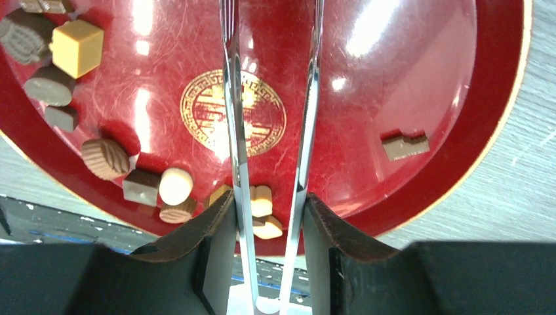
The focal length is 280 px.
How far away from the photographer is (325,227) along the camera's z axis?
9.1cm

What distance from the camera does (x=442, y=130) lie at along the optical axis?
18.3 cm

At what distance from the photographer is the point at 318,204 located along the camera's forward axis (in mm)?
117

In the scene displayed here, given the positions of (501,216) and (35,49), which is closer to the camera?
(35,49)

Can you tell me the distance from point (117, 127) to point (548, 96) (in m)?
0.276

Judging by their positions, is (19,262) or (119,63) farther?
(119,63)

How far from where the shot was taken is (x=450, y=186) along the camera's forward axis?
0.185 m

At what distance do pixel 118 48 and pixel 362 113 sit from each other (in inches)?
5.90

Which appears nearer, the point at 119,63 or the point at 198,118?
the point at 119,63

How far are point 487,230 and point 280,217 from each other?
196 mm

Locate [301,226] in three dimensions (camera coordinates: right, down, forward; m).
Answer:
(0.013, 0.031, 0.136)

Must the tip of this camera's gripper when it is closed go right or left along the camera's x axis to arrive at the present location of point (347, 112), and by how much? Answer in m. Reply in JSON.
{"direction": "right", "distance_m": 0.049}

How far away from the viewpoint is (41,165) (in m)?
0.207

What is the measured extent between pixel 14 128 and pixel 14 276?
0.217 metres

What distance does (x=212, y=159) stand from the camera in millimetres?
220

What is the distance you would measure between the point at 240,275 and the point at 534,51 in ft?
1.197

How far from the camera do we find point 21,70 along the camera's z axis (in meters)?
0.172

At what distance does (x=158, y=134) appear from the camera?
0.675 ft

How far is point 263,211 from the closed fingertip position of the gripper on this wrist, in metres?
0.088

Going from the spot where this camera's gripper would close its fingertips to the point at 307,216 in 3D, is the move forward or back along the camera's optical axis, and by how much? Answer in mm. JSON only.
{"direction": "back", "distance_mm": 36}

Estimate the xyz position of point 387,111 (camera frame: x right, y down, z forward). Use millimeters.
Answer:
(71, -31, 177)

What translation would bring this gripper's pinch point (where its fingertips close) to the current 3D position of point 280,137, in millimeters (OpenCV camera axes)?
(7, -34, 49)

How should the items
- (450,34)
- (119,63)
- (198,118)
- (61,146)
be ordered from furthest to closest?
(61,146), (198,118), (119,63), (450,34)

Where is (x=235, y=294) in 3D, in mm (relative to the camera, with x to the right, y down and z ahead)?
(-58, 199, 421)

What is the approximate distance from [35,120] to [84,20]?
95 millimetres

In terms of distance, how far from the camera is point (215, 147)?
0.210 metres

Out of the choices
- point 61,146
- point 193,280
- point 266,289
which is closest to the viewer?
point 193,280
